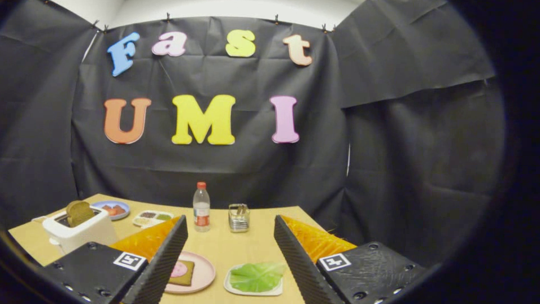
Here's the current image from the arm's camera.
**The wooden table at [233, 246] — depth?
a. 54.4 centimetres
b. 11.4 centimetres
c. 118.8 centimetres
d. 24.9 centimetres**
a

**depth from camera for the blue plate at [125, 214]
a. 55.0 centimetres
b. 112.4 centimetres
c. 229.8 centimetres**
a

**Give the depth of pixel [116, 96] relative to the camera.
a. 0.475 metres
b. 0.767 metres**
b

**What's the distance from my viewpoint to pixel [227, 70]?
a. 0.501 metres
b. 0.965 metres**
b

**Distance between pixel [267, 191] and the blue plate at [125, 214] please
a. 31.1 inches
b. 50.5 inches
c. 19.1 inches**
a

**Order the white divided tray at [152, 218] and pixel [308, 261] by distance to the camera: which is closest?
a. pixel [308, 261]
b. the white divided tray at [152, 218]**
a

